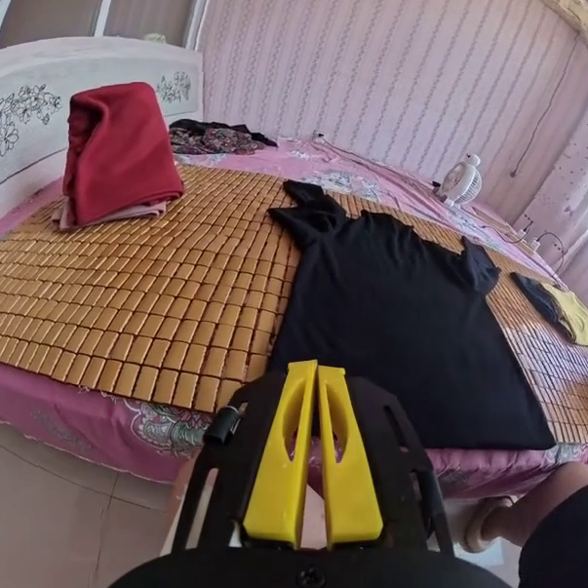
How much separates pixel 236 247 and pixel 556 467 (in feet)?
2.937

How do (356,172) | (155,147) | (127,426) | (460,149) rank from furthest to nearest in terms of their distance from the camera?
(460,149) > (356,172) > (155,147) > (127,426)

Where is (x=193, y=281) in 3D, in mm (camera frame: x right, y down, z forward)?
(-185, -29, 499)

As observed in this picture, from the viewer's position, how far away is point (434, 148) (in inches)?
85.33

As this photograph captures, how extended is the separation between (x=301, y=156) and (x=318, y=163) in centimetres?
13.4

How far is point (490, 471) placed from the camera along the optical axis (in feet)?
1.108

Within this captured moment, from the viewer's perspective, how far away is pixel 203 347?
1.254 ft

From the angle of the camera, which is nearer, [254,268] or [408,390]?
[408,390]

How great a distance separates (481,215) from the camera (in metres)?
1.762

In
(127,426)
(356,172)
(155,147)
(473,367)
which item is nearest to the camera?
(127,426)

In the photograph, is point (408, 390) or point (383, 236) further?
point (383, 236)

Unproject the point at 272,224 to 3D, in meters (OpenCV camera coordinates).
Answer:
(-0.058, -0.186, 0.737)

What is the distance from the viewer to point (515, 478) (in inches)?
14.06

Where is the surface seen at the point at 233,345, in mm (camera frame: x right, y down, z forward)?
(-89, 73, 392)

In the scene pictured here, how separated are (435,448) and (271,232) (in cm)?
59.4

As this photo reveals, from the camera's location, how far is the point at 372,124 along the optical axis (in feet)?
7.039

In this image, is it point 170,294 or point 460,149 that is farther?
point 460,149

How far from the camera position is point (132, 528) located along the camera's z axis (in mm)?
557

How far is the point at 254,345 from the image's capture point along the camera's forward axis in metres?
0.400

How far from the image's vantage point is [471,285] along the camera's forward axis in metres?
0.707

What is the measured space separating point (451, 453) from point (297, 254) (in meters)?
0.512

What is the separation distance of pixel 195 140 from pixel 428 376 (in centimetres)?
155.3

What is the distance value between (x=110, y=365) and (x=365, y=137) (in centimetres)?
255.2
